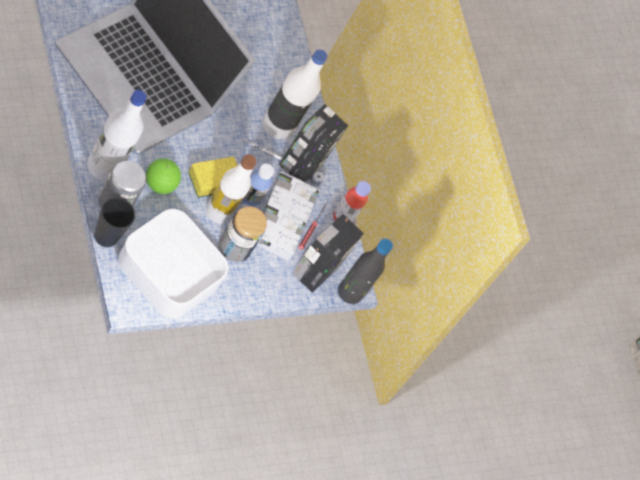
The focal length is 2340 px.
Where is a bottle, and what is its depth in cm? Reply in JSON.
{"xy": [231, 191], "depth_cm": 492.2}
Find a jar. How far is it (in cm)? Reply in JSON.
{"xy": [243, 234], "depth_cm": 490.5}
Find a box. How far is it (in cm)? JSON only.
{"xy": [327, 253], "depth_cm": 490.3}
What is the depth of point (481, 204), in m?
5.074
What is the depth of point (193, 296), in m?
4.936
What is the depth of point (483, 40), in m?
6.274
